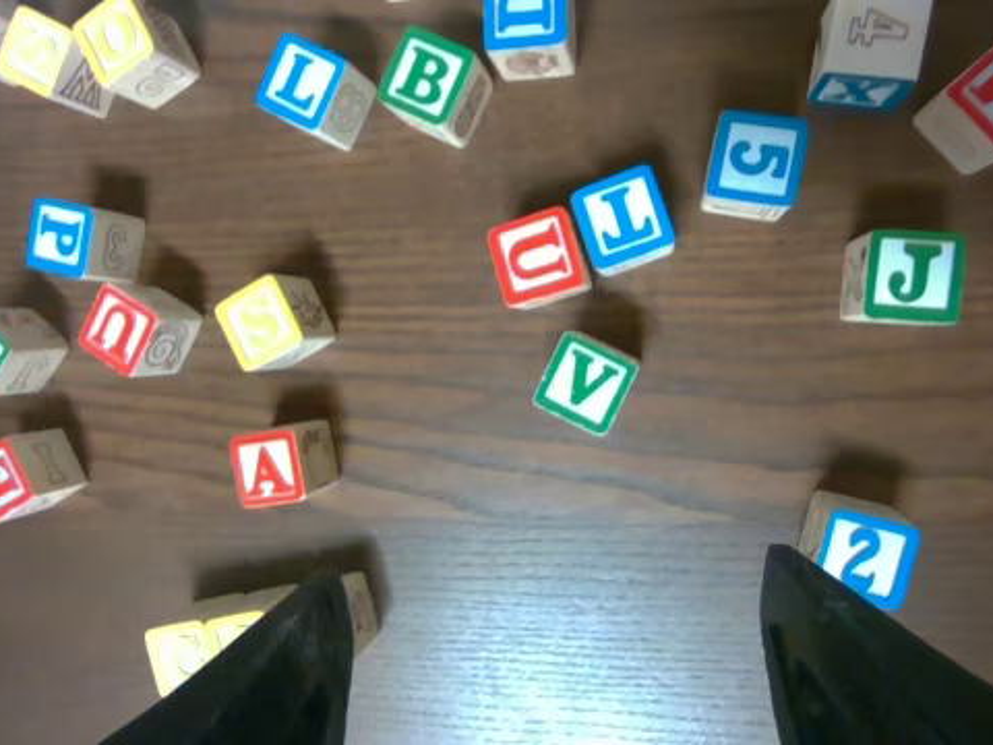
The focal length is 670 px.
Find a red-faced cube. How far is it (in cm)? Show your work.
Location: (534, 241)
Edges: (524, 219), (551, 302)
Size in the image = sqrt((551 - 524)^2 + (302 - 219)^2) = 87 px
Actual size: about 3.2 cm
Distance = focal length * actual size / size in the image = 670 * 3.2 / 87 = 24.6 cm
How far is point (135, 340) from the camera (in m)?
0.277
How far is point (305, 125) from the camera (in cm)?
25.8
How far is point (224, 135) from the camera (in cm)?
29.7
